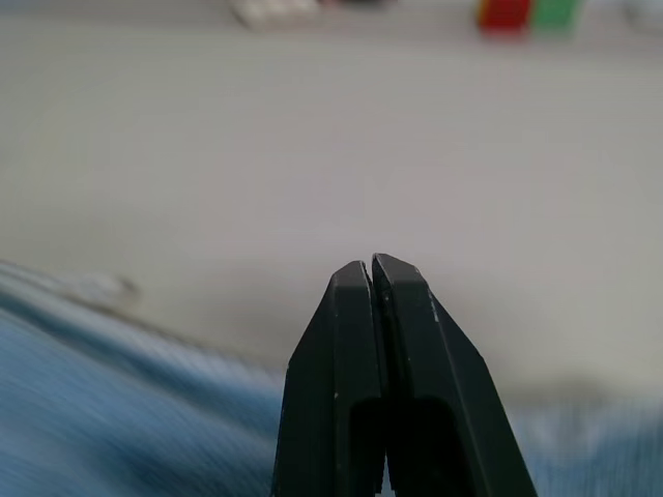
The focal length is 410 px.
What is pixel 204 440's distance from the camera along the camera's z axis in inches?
3.83

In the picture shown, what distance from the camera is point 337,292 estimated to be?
0.08 m

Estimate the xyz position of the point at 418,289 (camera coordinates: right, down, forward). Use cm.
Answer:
(1.7, 0.7, 7.5)

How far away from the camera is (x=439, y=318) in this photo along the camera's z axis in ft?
0.23

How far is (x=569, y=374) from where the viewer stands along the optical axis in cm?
12.4

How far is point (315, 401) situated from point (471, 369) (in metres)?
0.03

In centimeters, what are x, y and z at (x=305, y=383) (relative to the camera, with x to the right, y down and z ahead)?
(-0.3, 2.1, 6.3)

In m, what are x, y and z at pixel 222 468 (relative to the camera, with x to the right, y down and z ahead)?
(-0.024, 0.050, 0.094)

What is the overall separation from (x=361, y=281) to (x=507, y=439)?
0.122 ft

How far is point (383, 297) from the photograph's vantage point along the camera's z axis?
0.261 ft

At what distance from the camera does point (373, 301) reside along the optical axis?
0.272 feet

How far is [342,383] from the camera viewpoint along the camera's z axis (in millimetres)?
60

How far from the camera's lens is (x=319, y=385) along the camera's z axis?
0.06 m

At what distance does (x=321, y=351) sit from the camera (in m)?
0.07

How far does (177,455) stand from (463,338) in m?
0.07

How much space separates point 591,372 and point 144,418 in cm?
12.8
